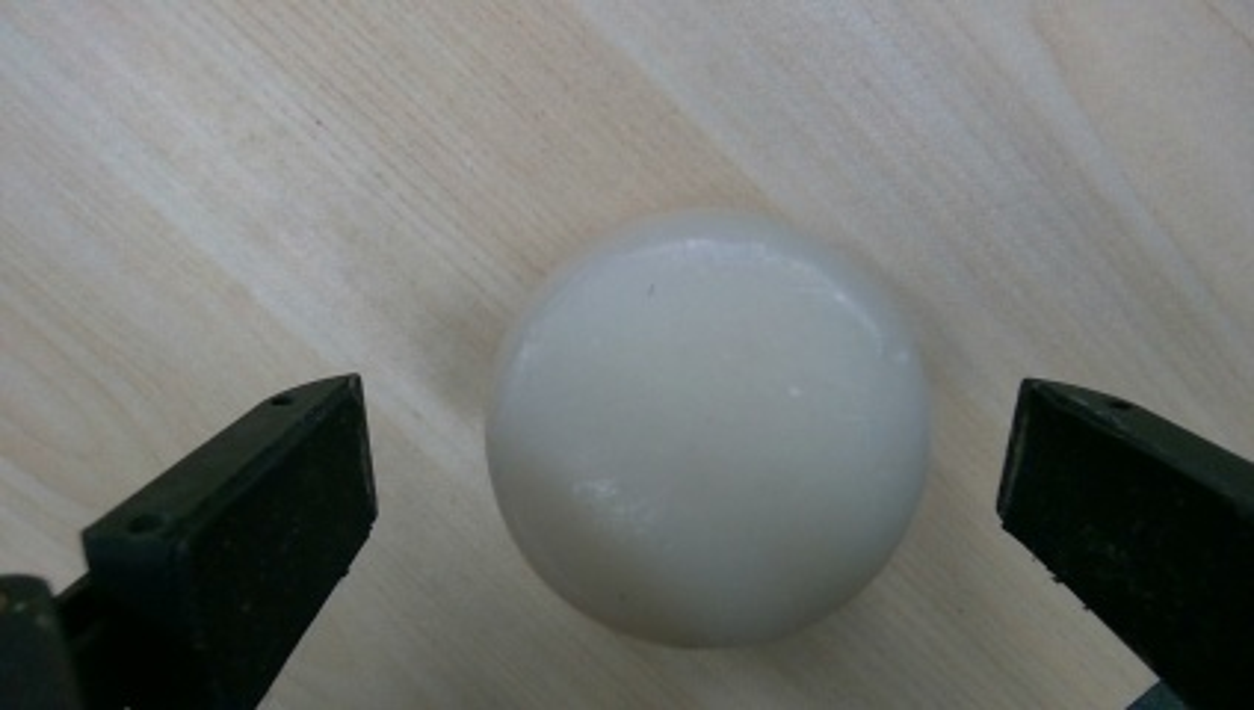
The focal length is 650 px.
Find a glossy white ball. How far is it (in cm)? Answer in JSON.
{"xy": [711, 424], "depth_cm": 9.1}
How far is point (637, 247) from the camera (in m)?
0.09
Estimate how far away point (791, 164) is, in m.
0.12
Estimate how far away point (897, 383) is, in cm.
9.3
